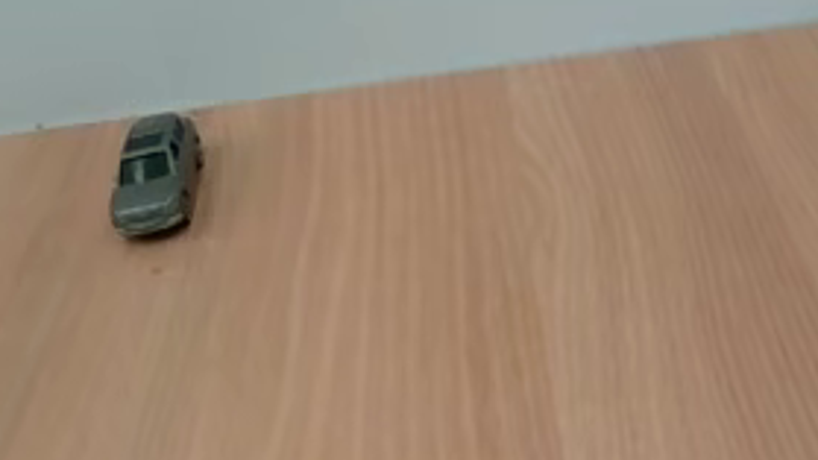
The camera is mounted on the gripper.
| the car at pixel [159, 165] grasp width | 2.8 cm |
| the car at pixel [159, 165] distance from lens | 41.2 cm |
